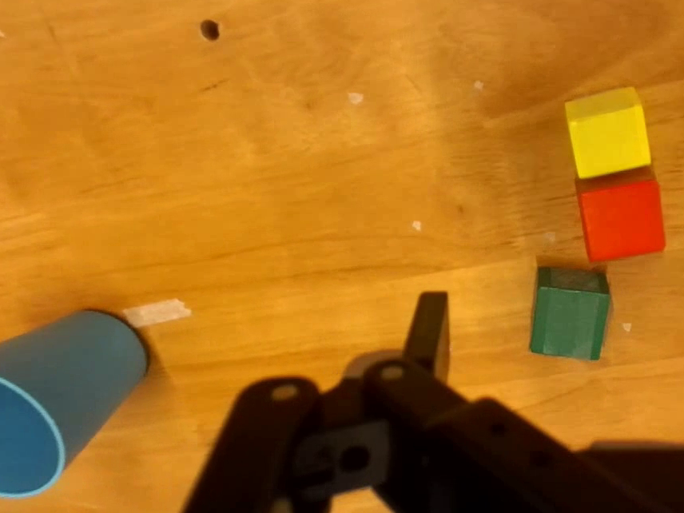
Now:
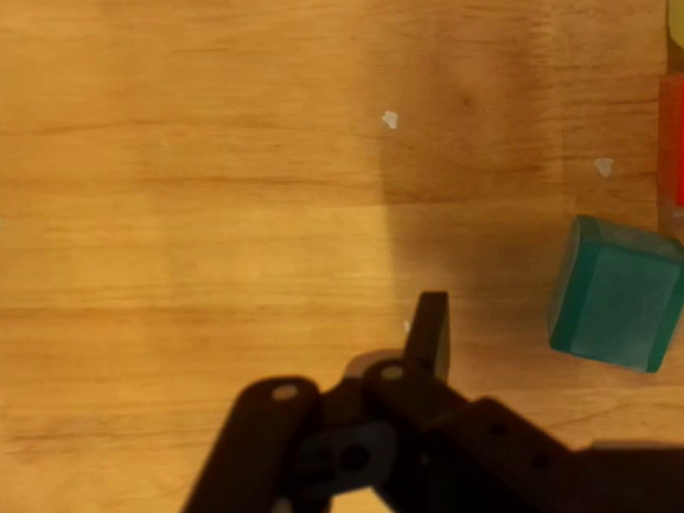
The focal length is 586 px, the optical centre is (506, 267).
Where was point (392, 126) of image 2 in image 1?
[418, 229]
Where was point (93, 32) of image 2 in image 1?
[238, 198]
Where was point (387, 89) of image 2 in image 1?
[412, 208]
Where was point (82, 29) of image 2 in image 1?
[232, 198]
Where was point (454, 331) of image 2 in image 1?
[474, 346]
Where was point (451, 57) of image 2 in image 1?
[448, 185]
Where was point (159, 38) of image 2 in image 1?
[276, 197]
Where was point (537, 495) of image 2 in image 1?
on the gripper
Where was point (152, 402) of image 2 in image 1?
hidden
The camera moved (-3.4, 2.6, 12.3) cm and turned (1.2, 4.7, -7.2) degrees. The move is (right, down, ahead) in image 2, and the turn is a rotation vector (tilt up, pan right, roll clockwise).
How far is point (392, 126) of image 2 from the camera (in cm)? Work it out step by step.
Match in image 1: (418, 229)
Lens distortion: small
With the camera's turn undone = (418, 229) rotated by (-1.2, -4.7, 7.2) degrees = (373, 227)
Shift in y = 227 - 126 = 101 px
Pixels from centre = 227 - 267 = -40 px
Depth = (focal length × move down - pixels from centre × move ahead) / shift = (586 × 2.6 - (-40) × 12.3) / 101 = (1523.6 - (-492)) / 101 = 2015.6 / 101 = 20.0 cm
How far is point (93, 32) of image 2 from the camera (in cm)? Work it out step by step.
Match in image 1: (238, 198)
Lens distortion: small
With the camera's turn undone = (238, 198) rotated by (-1.2, -4.7, 7.2) degrees = (189, 170)
Shift in y = 170 - 32 = 138 px
Pixels from centre = 170 - 267 = -97 px
Depth = (focal length × move down - pixels from centre × move ahead) / shift = (586 × 2.6 - (-97) × 12.3) / 138 = (1523.6 - (-1193.1)) / 138 = 2716.7 / 138 = 19.7 cm
